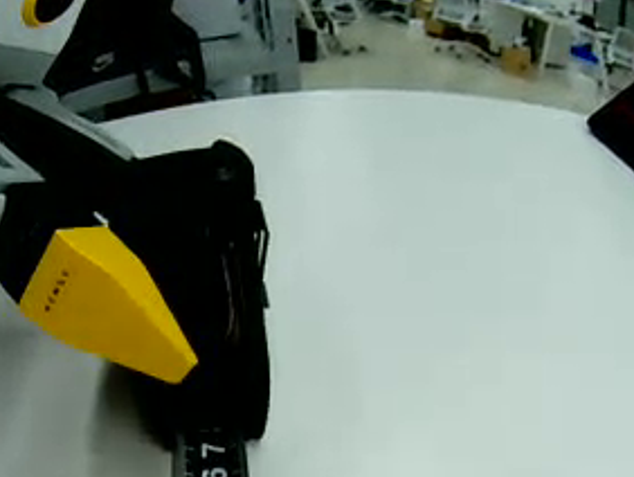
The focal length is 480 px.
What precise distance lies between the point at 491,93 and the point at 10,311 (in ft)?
10.267

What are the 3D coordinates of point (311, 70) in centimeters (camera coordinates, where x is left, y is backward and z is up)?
(-0.5, -308.4, 113.8)

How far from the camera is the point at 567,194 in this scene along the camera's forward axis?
32.6 centimetres

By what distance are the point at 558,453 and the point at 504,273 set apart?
0.345 feet

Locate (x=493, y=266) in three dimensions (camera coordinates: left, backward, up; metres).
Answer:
(-0.094, -0.245, -0.010)

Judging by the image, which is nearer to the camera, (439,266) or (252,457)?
(252,457)

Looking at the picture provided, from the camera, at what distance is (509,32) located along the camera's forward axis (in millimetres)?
3566

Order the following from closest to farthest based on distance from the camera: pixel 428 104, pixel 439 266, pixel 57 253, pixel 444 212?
pixel 57 253, pixel 439 266, pixel 444 212, pixel 428 104

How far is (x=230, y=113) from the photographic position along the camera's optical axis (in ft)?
1.501

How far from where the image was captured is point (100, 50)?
0.913 m

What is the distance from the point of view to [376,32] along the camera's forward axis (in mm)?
4276

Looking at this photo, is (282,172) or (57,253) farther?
(282,172)

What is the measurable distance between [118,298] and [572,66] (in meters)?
4.802

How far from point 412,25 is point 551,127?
15.362 feet

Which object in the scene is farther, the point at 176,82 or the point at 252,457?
the point at 176,82

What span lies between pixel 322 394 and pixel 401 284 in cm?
7.6

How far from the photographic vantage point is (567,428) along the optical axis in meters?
0.164

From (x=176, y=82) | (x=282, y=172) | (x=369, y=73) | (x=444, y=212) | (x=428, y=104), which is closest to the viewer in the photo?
(x=444, y=212)

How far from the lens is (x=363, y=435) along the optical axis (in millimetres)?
162

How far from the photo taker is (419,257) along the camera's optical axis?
0.810 ft

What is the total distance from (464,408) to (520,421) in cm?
2.4

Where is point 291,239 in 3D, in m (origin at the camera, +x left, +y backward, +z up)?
(0.014, -0.261, -0.001)

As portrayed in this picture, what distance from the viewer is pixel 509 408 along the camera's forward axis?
0.561ft
